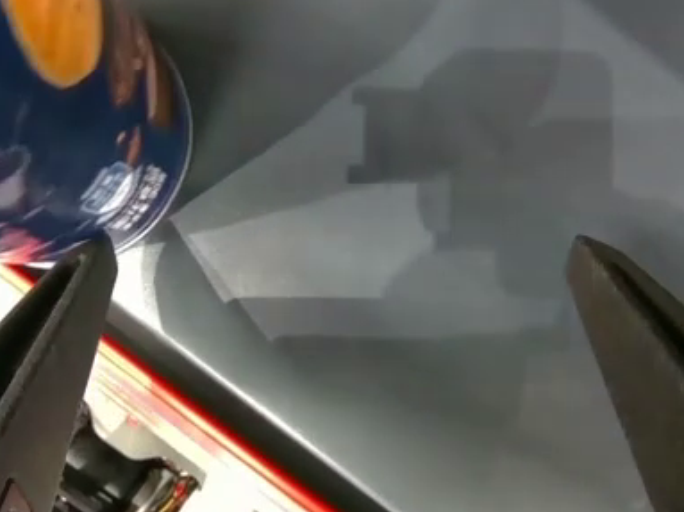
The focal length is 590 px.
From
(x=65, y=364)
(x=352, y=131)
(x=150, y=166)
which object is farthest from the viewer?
(x=352, y=131)

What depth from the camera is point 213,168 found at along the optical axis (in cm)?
15.1

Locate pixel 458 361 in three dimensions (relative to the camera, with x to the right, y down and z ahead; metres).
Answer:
(0.031, 0.028, 0.157)

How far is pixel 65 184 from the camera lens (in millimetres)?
101

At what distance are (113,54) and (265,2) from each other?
62mm

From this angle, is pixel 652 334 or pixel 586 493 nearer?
pixel 652 334

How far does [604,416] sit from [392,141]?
0.302ft

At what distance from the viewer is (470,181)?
0.521 ft

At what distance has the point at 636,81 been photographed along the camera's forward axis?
6.52 inches

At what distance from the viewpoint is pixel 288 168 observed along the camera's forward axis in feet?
0.503

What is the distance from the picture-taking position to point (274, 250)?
152 millimetres

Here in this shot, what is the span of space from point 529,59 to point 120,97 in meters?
0.108

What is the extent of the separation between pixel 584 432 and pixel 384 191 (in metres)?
0.083

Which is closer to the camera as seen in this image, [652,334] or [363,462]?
[652,334]

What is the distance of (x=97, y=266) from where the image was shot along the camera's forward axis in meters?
0.115

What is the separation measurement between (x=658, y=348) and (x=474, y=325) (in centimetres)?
6.2

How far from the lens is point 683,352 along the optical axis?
0.099 metres

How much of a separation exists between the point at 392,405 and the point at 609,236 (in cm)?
7.4

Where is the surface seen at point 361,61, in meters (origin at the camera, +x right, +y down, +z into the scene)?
(0.005, -0.051, 0.157)

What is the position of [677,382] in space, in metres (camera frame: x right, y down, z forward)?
(0.051, 0.019, 0.092)

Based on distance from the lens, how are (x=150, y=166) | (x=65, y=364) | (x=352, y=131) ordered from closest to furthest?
1. (x=65, y=364)
2. (x=150, y=166)
3. (x=352, y=131)

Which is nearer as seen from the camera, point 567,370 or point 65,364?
point 65,364

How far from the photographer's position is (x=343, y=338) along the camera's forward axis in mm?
153
